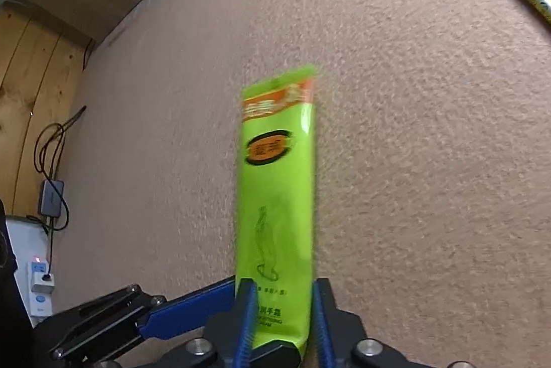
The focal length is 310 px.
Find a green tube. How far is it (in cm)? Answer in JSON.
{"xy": [277, 146], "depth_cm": 13.2}
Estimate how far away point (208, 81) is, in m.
0.205
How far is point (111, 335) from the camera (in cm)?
12.8
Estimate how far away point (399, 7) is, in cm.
12.0
